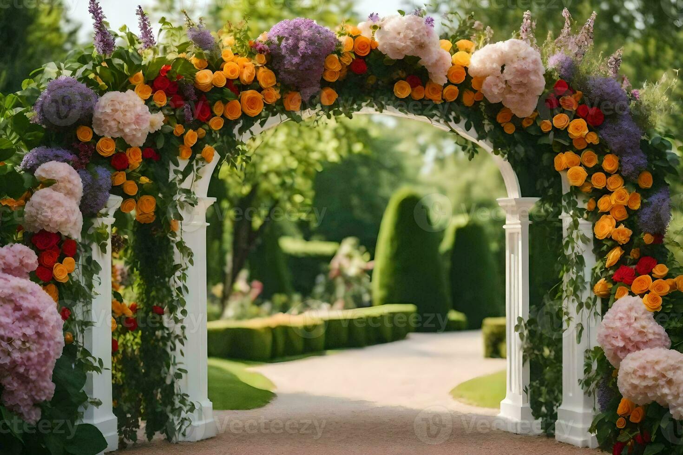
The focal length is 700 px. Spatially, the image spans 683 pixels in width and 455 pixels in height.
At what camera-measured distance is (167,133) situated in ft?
16.9

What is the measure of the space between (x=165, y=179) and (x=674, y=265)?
3803mm

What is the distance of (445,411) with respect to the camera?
6.89m

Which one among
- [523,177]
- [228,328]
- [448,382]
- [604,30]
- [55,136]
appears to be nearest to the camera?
[55,136]

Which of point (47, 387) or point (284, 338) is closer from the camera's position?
point (47, 387)

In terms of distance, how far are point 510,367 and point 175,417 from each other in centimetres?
275

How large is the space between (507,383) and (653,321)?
1606 mm

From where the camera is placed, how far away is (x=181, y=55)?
17.0 feet

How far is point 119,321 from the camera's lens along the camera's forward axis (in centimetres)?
548

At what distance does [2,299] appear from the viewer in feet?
12.8

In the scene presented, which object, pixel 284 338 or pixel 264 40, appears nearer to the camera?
pixel 264 40

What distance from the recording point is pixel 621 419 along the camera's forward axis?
4816 millimetres

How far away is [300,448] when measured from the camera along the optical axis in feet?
17.4

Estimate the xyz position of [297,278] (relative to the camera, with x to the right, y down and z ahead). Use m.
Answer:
(-1.04, 1.20, 16.58)

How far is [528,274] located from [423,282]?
26.0 ft

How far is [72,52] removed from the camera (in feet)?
16.6

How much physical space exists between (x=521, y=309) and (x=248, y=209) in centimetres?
817

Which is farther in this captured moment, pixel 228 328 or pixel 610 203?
pixel 228 328

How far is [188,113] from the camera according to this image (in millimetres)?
5094

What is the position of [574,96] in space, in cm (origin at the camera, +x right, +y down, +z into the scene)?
(182, -102, 546)

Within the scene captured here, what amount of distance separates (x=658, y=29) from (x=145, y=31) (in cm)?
1031

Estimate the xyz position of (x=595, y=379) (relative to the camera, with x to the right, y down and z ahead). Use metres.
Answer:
(1.87, 1.12, 5.17)

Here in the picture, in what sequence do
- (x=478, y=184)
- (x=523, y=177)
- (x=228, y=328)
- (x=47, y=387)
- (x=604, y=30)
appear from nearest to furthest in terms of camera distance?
1. (x=47, y=387)
2. (x=523, y=177)
3. (x=228, y=328)
4. (x=604, y=30)
5. (x=478, y=184)
